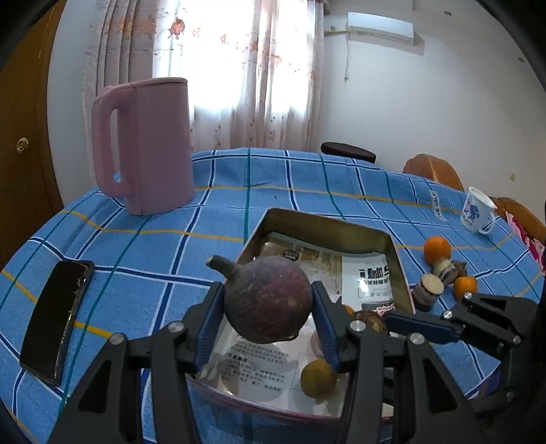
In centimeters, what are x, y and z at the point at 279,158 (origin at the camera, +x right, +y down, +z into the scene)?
(2.6, -15.2, 40.7)

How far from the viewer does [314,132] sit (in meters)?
2.186

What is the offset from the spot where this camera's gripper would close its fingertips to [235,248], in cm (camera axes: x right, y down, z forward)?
(-3.7, -1.8, 11.1)

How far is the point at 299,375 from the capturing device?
0.125m

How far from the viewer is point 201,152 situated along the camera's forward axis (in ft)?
1.371

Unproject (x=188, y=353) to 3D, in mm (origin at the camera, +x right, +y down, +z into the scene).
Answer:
(-30, 45, 65)

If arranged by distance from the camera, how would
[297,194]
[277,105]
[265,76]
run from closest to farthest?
[297,194] < [265,76] < [277,105]

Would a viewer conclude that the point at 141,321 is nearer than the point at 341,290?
Yes

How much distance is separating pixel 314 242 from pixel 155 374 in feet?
0.739

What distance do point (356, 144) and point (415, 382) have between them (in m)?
2.647

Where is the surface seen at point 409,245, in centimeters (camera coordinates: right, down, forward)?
(22.4, 1.8, 27.2)

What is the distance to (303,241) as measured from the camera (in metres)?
0.253

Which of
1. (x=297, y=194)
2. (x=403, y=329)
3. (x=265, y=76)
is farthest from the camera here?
(x=265, y=76)

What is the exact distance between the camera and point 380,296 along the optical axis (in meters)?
0.185

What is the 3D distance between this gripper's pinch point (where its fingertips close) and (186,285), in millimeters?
97

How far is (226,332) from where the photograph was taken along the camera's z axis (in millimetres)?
152

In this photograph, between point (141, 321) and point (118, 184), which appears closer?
point (141, 321)

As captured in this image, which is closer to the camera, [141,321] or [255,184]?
[141,321]

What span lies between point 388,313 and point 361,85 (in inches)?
105.52

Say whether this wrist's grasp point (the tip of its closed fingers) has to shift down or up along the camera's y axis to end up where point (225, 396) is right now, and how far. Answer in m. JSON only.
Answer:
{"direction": "down", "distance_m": 0.041}

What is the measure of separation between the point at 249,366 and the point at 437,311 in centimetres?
21.2

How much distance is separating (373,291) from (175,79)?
0.377 meters

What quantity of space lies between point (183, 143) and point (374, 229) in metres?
0.301

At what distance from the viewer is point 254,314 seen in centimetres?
9.1

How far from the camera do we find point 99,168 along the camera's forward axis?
0.640 ft

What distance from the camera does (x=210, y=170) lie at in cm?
40.5

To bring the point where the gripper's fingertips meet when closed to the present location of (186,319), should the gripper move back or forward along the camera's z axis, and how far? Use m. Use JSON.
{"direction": "back", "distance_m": 0.049}
